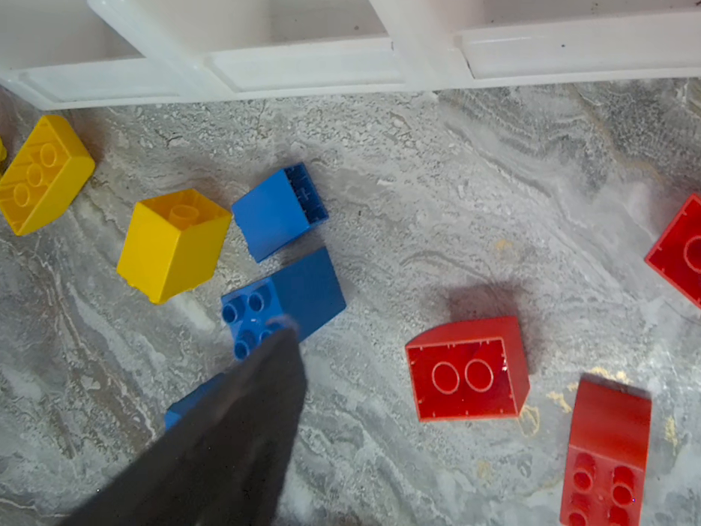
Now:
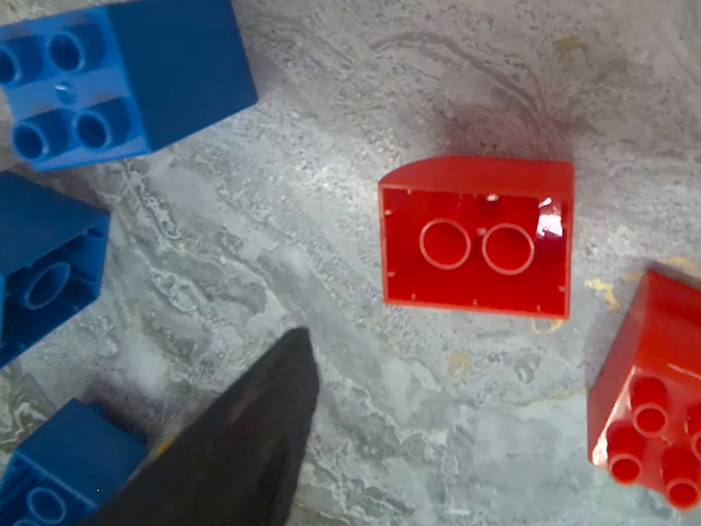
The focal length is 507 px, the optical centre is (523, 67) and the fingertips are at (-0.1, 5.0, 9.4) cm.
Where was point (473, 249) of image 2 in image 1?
[460, 378]
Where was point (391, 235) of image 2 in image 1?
[416, 377]
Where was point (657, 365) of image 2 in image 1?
[585, 442]
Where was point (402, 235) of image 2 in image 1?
[422, 376]
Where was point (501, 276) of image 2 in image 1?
[478, 393]
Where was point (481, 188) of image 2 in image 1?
[458, 339]
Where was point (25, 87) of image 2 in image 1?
[239, 323]
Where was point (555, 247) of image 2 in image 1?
[503, 369]
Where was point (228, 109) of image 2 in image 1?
[331, 314]
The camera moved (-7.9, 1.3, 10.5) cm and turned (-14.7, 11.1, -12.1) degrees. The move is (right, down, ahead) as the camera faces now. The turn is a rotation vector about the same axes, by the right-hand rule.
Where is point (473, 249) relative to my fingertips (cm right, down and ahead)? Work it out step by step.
In image 1: (460, 378)
Lens distortion: small
With the camera's turn undone = (460, 378) rotated by (14.7, -11.1, 12.1) degrees = (321, 204)
Shift in x = 321 - 473 = -152 px
Pixels from centre = 321 - 523 = -202 px
Depth = (focal length * move right - pixels from centre * move ahead) / shift = (507 * (-7.9) - (-202) * 10.5) / (-152) = (-4005.3 - (-2121)) / (-152) = -1884.3 / (-152) = 12.4 cm
Right of the camera ≈ -1.2 cm
Down from the camera ≈ 4.2 cm
Offset = (right, down, depth) - fingertips = (-1.2, 4.2, 12.4) - (-0.1, 5.0, 9.4) = (-1.1, -0.8, 3.0) cm
Between the fingers? no
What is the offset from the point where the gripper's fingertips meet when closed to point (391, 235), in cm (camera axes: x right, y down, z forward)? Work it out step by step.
In image 1: (416, 377)
Lens distortion: small
With the camera's turn undone = (416, 377) rotated by (14.7, -11.1, 12.1) degrees = (277, 198)
Shift in x = 277 - 391 = -114 px
Pixels from centre = 277 - 523 = -246 px
Depth = (focal length * move right - pixels from centre * move ahead) / shift = (507 * (-7.9) - (-246) * 10.5) / (-114) = (-4005.3 - (-2583)) / (-114) = -1422.3 / (-114) = 12.5 cm
Right of the camera ≈ -3.3 cm
Down from the camera ≈ 3.9 cm
Offset = (right, down, depth) - fingertips = (-3.3, 3.9, 12.5) - (-0.1, 5.0, 9.4) = (-3.2, -1.1, 3.1) cm
Between the fingers? no
